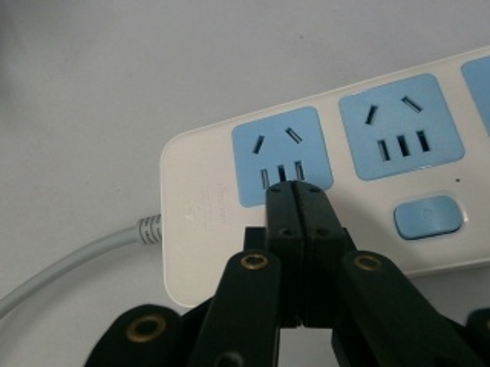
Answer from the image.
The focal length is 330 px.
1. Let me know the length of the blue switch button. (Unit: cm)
1.8
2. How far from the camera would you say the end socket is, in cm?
12.2
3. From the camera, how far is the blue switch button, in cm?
10.1
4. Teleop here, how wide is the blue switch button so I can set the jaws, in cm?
1.1
